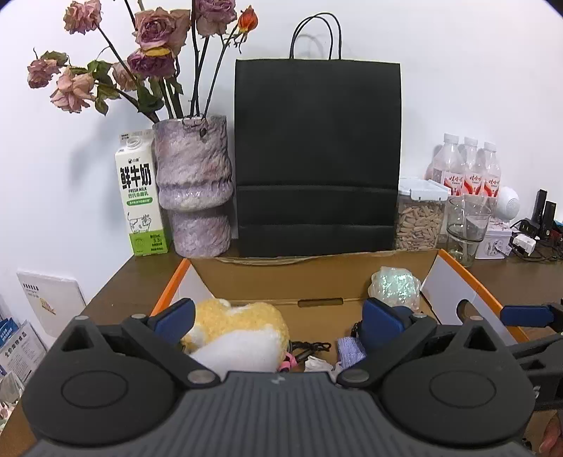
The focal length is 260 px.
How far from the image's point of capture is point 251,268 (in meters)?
0.310

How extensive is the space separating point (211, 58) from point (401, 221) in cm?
45.9

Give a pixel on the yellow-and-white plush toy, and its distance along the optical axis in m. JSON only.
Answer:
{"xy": [236, 334], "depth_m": 0.177}

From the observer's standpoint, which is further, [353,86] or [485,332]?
[353,86]

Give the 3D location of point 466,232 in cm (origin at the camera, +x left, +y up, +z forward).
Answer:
(-34.5, 0.6, 39.7)

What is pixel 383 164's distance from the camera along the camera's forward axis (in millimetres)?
367

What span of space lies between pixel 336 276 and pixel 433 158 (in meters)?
0.362

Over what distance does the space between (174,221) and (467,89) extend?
2.174 feet

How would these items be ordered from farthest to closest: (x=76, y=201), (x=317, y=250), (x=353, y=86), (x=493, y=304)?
(x=76, y=201)
(x=317, y=250)
(x=353, y=86)
(x=493, y=304)

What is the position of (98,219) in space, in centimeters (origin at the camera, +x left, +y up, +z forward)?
(45.6, 4.0, 54.9)

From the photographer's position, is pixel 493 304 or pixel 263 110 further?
pixel 263 110

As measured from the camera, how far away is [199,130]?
0.353 m

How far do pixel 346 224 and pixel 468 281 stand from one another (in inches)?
8.51

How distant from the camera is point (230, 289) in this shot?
32.2 cm

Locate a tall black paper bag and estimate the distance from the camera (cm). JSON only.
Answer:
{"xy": [317, 158], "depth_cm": 37.7}

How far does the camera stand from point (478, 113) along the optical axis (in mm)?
412

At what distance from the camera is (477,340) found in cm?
7.3

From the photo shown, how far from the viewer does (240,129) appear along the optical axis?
1.190 feet

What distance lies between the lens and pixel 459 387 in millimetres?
45
